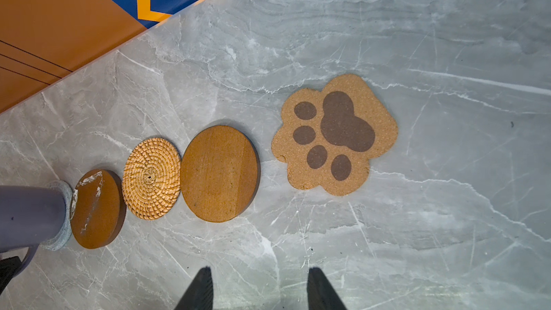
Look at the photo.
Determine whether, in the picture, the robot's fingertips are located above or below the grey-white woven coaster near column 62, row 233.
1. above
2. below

2

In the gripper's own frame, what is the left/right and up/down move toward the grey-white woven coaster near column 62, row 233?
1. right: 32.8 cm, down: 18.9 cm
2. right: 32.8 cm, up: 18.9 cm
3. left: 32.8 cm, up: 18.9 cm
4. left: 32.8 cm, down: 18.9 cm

4

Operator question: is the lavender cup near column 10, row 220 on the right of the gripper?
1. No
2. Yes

1

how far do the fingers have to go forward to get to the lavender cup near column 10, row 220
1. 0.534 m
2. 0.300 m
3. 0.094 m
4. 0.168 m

4

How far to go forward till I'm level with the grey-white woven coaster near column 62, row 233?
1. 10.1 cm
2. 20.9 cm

2

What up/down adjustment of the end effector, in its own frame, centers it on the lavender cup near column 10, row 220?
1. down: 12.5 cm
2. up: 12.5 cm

1

